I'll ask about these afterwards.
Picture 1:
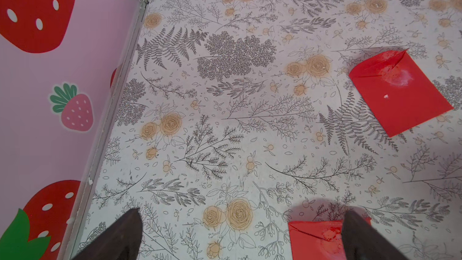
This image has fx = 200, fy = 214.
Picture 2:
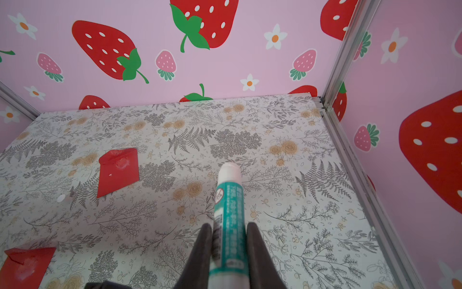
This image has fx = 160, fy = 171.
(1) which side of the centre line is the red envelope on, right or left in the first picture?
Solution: right
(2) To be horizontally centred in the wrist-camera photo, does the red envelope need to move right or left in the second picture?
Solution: right
